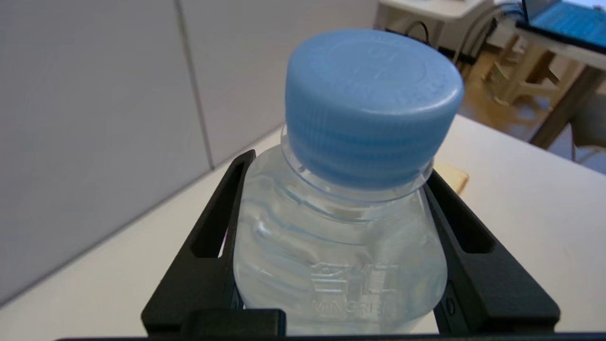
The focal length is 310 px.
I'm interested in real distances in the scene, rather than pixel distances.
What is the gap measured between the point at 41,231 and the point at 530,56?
2.332m

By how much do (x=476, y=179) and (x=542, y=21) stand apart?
70.0 centimetres

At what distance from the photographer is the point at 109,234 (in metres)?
0.344

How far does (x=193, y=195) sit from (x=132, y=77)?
17.0 centimetres

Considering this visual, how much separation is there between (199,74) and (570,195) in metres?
0.526

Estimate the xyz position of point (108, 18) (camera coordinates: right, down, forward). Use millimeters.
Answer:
(-155, -121, 235)

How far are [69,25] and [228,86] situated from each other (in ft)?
0.556

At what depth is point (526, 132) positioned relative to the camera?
1746mm

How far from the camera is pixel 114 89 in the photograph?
0.874 ft

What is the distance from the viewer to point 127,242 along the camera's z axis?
1.133ft

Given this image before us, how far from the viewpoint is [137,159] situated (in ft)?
1.059

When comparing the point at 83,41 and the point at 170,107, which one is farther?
the point at 170,107

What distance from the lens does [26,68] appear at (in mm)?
213

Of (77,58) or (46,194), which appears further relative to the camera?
(46,194)

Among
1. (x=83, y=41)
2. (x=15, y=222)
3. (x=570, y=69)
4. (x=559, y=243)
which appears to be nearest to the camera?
(x=83, y=41)

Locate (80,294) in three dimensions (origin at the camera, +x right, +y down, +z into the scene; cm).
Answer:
(-22.7, 12.0, 30.1)

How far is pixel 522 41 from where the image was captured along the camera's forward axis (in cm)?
200.8

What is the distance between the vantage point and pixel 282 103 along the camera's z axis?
1.572 feet

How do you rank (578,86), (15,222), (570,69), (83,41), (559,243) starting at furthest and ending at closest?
(570,69)
(578,86)
(559,243)
(15,222)
(83,41)

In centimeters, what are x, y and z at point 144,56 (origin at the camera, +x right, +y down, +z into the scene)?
(-14.6, -10.6, 27.1)

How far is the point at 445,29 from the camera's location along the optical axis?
214.5 cm

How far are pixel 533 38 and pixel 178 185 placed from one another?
3.194 feet

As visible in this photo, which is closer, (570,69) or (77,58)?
(77,58)
